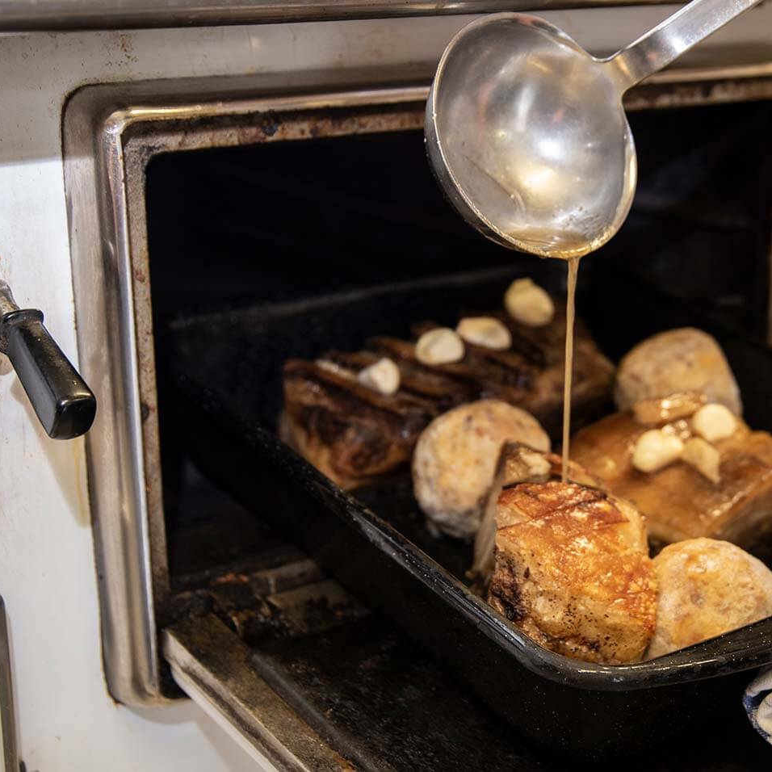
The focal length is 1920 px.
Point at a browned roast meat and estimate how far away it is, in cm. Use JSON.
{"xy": [428, 392], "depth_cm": 101.0}
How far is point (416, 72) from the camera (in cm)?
87.4
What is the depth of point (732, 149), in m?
1.058
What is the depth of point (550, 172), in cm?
85.9
